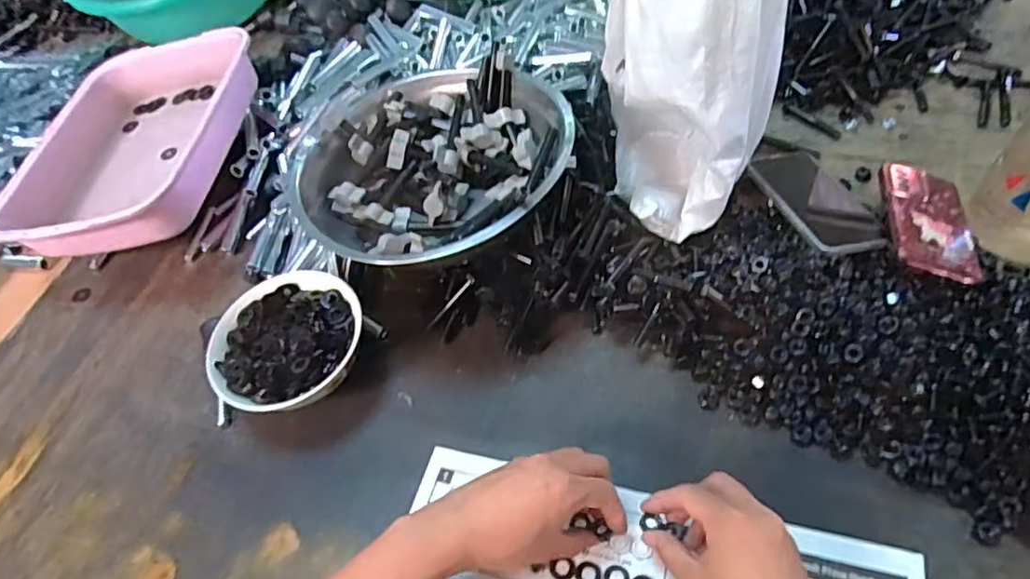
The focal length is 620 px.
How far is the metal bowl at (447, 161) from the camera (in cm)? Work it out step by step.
Edges: (295, 213), (575, 121)
Real span across the line of sight ≈ 27.6 cm
Span in pixels = √((575 - 295)² + (213 - 121)²) = 295 px
Depth = focal length · real span / span in pixels = 620 · 27.6 / 295 = 58.0 cm
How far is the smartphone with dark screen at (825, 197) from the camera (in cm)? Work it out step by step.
Edges: (763, 155), (869, 250)
Real span across the line of sight ≈ 14.6 cm
Span in pixels = √((869 - 763)² + (250 - 155)²) = 142 px
Depth = focal length · real span / span in pixels = 620 · 14.6 / 142 = 63.7 cm
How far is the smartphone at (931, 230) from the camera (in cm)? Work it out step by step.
Edges: (884, 164), (982, 280)
Real span across the line of sight ≈ 14.6 cm
Span in pixels = √((982 - 884)² + (280 - 164)²) = 152 px
Depth = focal length · real span / span in pixels = 620 · 14.6 / 152 = 59.6 cm
